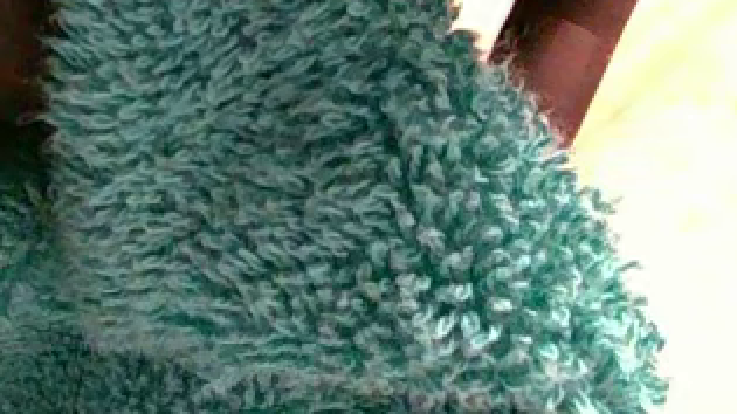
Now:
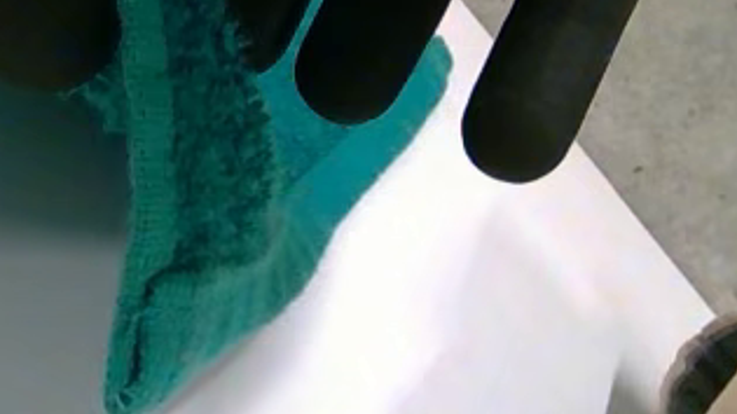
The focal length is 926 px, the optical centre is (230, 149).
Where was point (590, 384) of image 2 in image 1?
out of view
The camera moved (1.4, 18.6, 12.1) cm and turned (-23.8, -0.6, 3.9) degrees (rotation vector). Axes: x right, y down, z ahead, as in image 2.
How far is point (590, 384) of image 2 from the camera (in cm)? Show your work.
Same point in image 1: out of view, so can't triangulate
Depth by eye ≈ 32.3 cm
